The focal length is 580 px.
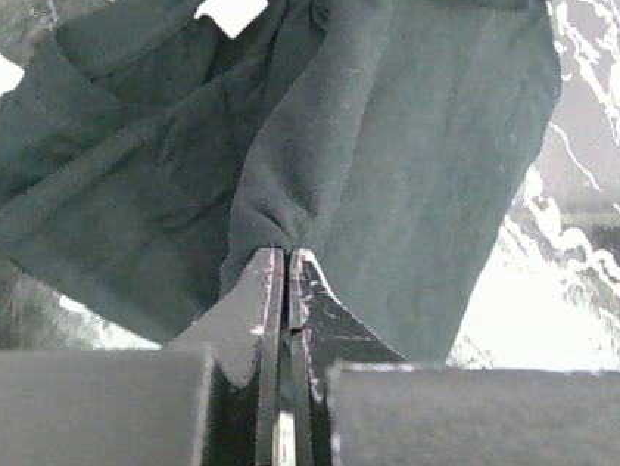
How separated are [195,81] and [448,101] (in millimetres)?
130

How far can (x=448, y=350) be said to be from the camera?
13.72 inches

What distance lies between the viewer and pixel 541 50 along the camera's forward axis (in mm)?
356

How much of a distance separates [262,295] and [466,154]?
234 mm

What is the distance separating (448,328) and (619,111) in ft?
0.853

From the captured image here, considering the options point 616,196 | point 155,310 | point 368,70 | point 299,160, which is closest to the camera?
point 299,160

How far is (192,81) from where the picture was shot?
0.879 feet

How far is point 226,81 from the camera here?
268 mm

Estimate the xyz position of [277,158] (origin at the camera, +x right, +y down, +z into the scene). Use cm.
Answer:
(-1.0, -2.3, 17.2)

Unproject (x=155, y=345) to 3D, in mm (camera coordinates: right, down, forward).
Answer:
(-23, 16, 85)

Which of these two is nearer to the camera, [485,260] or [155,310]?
[155,310]

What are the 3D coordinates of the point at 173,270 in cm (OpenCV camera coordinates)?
(-6.3, 1.7, 26.3)

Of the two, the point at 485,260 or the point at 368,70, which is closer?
the point at 368,70

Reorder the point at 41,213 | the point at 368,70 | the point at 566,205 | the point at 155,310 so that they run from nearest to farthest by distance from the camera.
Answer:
1. the point at 368,70
2. the point at 41,213
3. the point at 155,310
4. the point at 566,205

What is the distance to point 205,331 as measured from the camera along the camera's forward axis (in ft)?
0.306

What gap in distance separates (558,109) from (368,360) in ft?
1.309

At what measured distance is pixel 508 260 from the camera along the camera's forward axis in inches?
15.76

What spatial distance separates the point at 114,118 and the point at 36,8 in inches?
2.33

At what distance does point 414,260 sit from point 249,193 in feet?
0.518

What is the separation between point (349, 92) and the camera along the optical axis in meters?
0.187

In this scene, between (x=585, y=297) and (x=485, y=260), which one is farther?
(x=585, y=297)

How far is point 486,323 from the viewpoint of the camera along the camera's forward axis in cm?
39.1

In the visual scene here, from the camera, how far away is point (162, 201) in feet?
0.858
